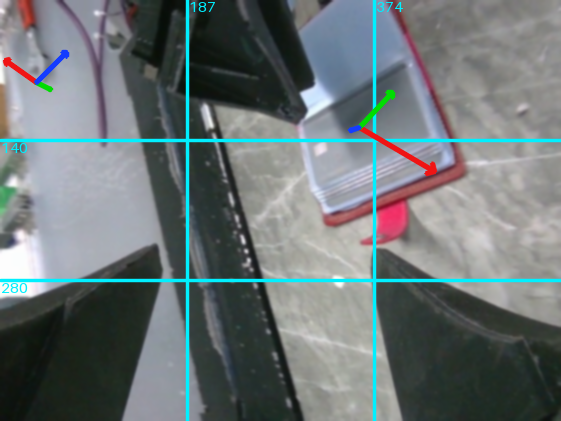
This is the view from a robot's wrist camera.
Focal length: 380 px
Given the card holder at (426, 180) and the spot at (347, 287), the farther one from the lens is the spot at (347, 287).
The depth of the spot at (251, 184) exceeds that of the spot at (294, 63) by 10.2 centimetres.
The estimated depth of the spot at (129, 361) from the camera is 11.9 centimetres.
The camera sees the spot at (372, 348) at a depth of 26.7 centimetres.
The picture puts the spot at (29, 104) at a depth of 72.2 centimetres.
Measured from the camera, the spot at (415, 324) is 10.1 centimetres away.
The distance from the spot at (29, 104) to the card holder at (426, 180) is 77.3 centimetres.
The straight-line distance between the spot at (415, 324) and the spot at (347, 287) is 18.1 centimetres.
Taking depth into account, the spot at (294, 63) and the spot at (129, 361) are 19.6 centimetres apart.
